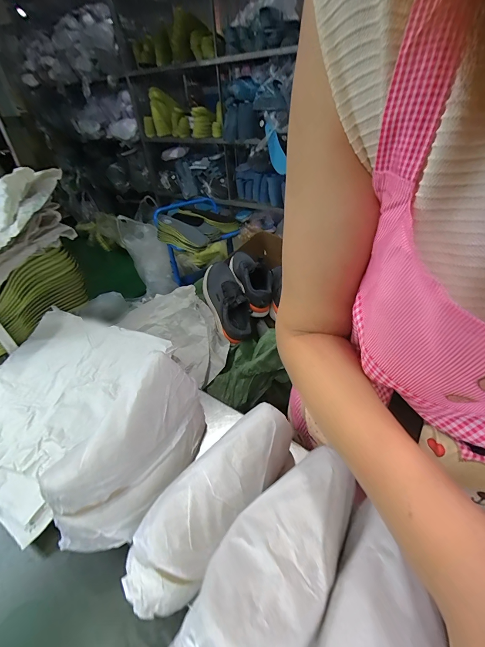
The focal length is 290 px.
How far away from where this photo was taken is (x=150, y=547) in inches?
11.96

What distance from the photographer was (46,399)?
1.836ft

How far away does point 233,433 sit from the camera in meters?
0.37

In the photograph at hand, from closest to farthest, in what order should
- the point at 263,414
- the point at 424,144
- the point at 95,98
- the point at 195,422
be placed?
the point at 424,144
the point at 263,414
the point at 195,422
the point at 95,98

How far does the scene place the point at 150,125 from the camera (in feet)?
6.23

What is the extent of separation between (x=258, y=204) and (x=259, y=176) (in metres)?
0.23

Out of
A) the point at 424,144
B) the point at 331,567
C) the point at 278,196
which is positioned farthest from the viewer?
the point at 278,196

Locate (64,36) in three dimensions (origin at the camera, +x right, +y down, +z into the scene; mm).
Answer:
(-1110, -1789, 1811)

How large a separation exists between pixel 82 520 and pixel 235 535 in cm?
18.2

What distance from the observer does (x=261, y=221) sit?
200.2cm

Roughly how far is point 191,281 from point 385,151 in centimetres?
162.8

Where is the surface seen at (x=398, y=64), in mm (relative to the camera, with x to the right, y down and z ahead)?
(72, -120, 134)

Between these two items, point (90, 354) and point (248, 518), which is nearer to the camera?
point (248, 518)

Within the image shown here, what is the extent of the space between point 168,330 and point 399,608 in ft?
2.66

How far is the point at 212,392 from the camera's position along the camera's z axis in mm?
860

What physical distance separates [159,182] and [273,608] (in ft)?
7.81

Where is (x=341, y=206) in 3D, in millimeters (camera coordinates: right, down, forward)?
(64, -76, 187)

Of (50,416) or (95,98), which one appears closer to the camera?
(50,416)

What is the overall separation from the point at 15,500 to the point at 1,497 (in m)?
0.03

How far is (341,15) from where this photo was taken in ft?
0.46

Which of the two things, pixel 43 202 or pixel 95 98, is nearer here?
pixel 43 202

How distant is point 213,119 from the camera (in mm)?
1664

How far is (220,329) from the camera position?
0.99 meters
